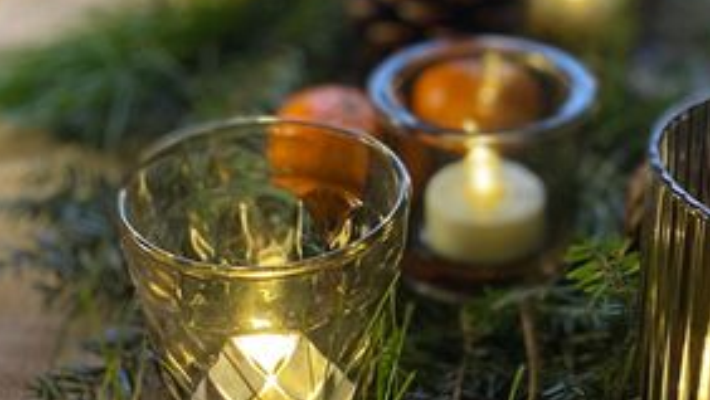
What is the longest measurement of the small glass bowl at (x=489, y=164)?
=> Roughly 0.071 metres.
